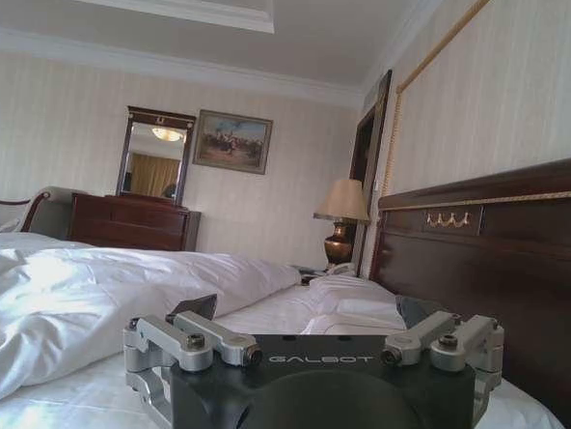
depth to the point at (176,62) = 4.18 meters
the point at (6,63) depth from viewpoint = 4.16 meters
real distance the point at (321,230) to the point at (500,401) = 3.51 meters
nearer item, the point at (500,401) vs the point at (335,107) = the point at (500,401)
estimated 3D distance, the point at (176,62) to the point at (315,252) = 2.61 meters
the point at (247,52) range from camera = 3.73 meters
